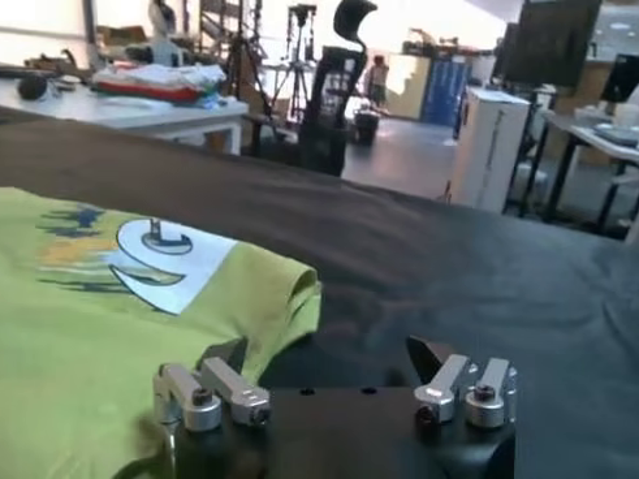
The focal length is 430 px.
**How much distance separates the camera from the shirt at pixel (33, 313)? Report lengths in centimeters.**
20.3 cm

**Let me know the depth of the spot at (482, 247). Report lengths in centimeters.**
40.5 cm

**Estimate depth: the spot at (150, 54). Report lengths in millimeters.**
2654 mm

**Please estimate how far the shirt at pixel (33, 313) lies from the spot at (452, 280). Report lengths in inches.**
11.0 in

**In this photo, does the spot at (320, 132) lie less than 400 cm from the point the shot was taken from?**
Yes

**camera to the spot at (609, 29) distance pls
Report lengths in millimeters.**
5696 mm

